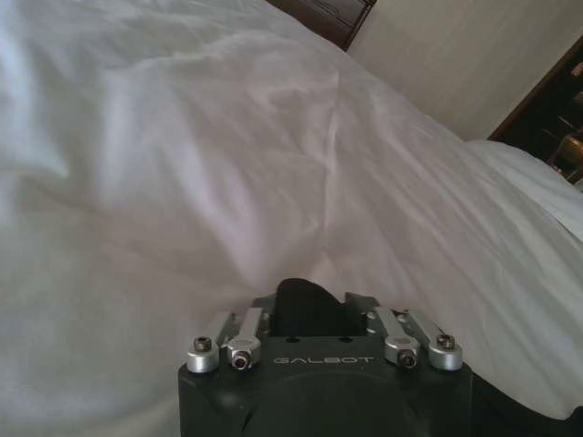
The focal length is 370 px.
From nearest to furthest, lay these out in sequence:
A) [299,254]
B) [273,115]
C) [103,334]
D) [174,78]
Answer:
[103,334], [299,254], [174,78], [273,115]

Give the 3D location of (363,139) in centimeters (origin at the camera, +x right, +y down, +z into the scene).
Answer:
(10.6, -11.6, 53.5)

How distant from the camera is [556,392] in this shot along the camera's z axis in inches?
12.06

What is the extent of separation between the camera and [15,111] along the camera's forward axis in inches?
8.24

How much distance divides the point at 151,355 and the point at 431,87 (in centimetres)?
341.3

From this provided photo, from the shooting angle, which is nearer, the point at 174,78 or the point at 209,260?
the point at 209,260

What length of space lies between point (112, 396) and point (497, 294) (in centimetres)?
37.7

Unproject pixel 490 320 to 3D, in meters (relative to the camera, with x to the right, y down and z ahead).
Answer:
(0.184, 0.094, 0.333)

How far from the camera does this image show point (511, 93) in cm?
306.7

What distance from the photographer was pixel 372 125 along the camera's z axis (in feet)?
2.105

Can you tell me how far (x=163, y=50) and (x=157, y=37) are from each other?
3.4 cm

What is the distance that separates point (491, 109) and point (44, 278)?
3.643 metres

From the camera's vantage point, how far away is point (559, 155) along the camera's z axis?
208.9cm

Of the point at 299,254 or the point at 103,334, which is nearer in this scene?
the point at 103,334

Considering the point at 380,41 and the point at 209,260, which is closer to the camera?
the point at 209,260

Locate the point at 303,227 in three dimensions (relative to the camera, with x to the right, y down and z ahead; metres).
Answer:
(0.009, 0.007, 0.264)

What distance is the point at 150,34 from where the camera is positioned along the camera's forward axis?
0.404 metres

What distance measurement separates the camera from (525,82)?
9.879 ft

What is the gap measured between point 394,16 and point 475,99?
98.6 centimetres

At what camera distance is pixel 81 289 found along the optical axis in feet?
0.478

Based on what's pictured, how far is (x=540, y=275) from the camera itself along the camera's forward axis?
50.2 cm

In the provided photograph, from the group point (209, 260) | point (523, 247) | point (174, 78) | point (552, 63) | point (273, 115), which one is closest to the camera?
point (209, 260)

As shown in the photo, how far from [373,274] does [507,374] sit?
5.50 inches
